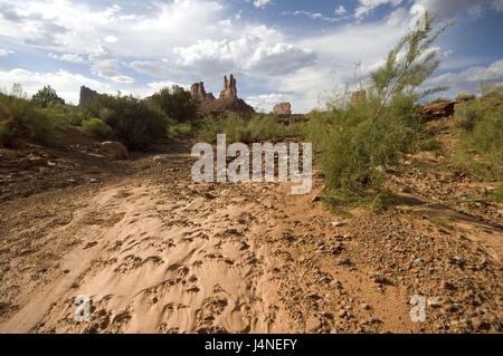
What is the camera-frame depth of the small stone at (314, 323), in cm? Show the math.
Edge pixels: (313, 316), (313, 332)
Actual size parallel to the image plane ≈ 11.7 cm
Size in the image = 332 - 316 = 16 px
Focal length ≈ 240 px
Depth = focal length × actual size / size in the image = 240 × 11.7 / 16 = 175.5 cm
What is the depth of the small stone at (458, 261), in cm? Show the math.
Edge pixels: (450, 261), (465, 261)
Actual size parallel to the image plane ≈ 13.7 cm
Size in the image = 465 - 450 = 15 px
Depth = focal length × actual size / size in the image = 240 × 13.7 / 15 = 219.2 cm
